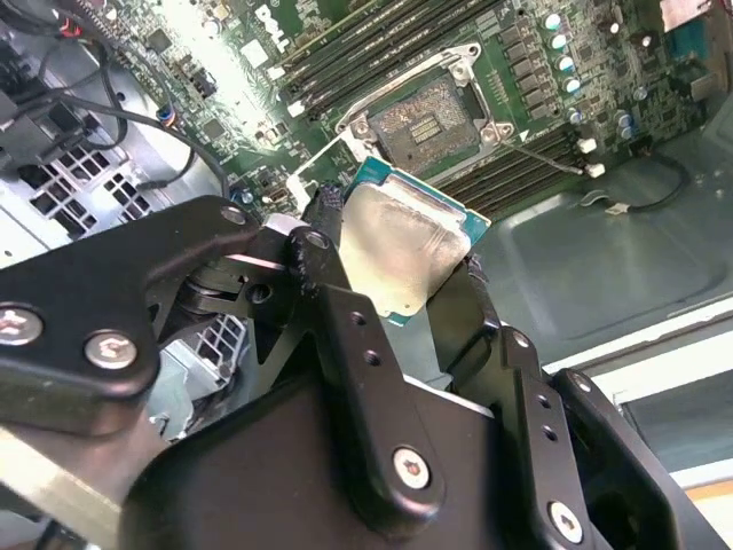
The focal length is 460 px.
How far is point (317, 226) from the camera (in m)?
0.124
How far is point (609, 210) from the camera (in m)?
0.290
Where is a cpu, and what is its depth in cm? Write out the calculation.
Position in the image: (395, 245)
Endpoints: (341, 212), (448, 275)
Span in the image = sqrt((448 - 341)^2 + (275 - 212)^2) = 124 px
True span: about 4.1 cm
Depth = focal length * true span / span in the image = 460 * 4.1 / 124 = 15.2 cm
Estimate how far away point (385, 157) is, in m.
0.308
